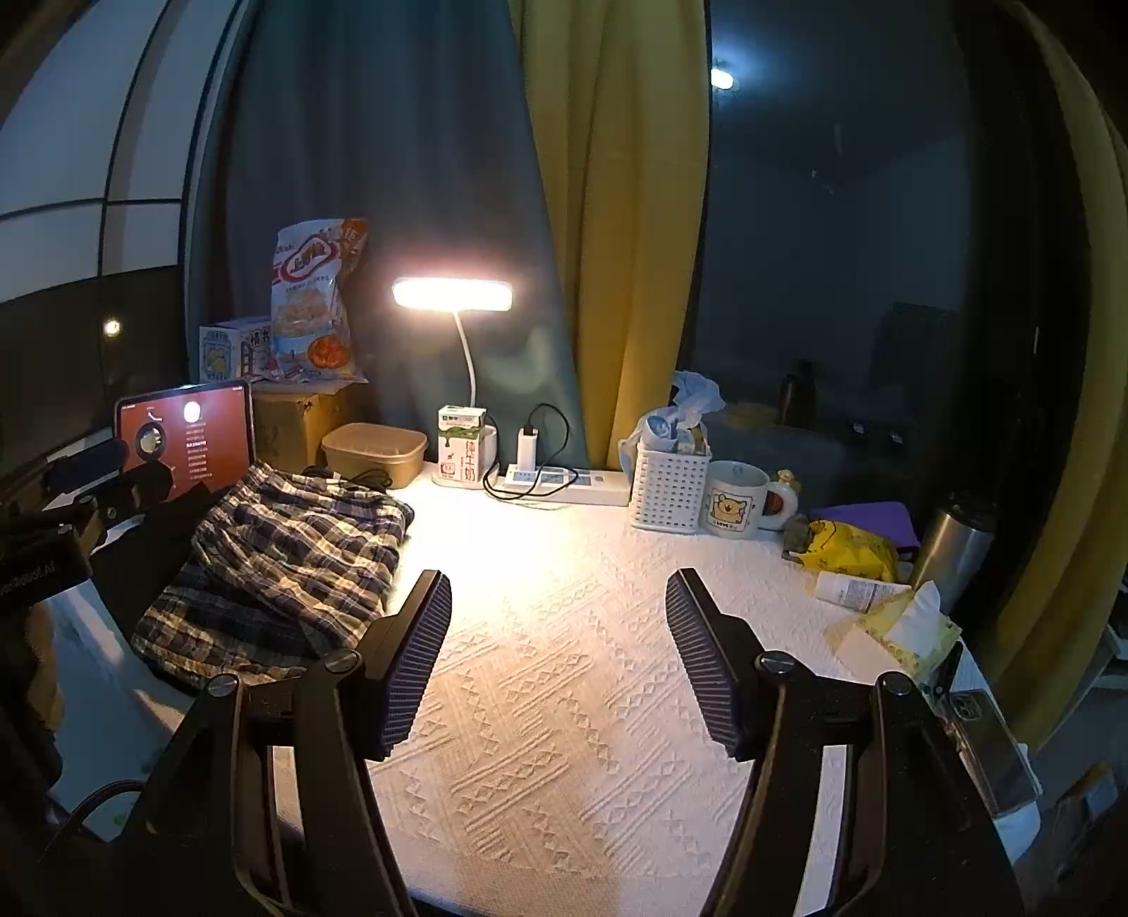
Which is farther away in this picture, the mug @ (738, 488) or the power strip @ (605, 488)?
Probably the power strip.
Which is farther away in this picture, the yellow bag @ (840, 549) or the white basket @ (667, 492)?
Probably the white basket.
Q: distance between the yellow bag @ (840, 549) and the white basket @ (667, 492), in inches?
~9.3 in
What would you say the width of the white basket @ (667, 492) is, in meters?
The white basket @ (667, 492): about 0.094 m.
